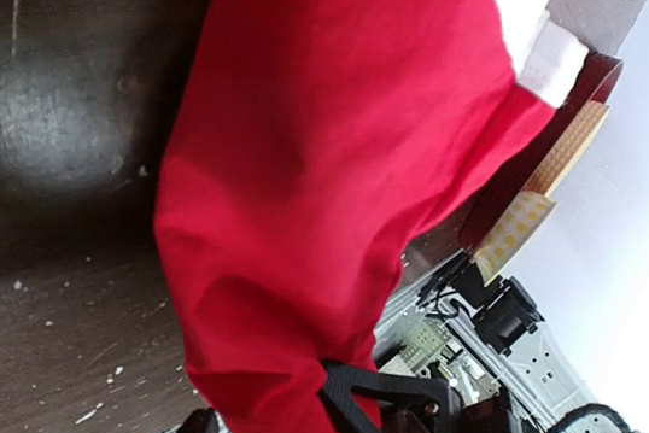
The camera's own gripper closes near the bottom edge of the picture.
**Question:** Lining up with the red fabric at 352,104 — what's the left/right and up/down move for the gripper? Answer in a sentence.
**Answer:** Move 8 millimetres right and 77 millimetres up.

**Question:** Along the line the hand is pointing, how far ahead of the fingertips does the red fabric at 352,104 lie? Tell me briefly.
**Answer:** 5 millimetres forward.

